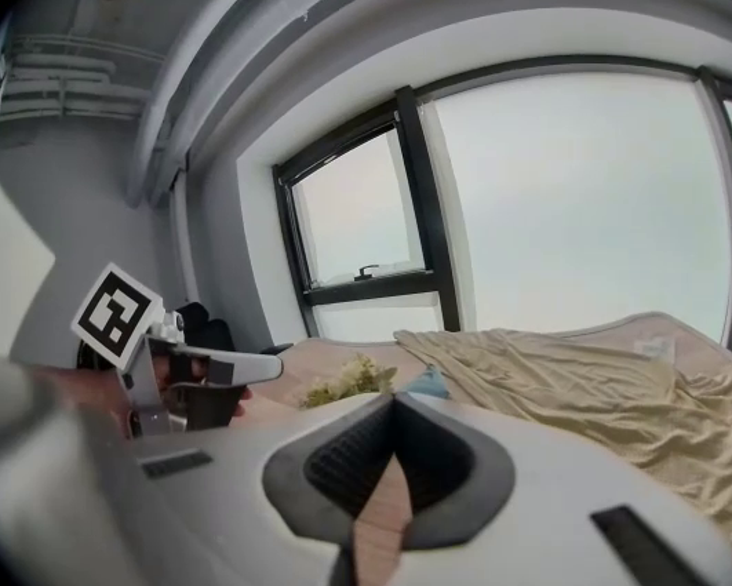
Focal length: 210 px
Q: depth of the umbrella at pixel (428, 385)
In inches, please. Round it. Return JSON.
A: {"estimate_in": 13}
Q: Does the surface at (393, 178) or the surface at (565, 403) sit farther from the camera? Return JSON.
A: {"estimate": "surface at (393, 178)"}
Q: How far away does the surface at (269, 110) sit from the point where this was shot? In inches, please. Round it. Return JSON.
A: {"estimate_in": 32}
Q: Quick one: depth of the surface at (377, 421)? In inches, please. Round it. Return JSON.
A: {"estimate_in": 3}
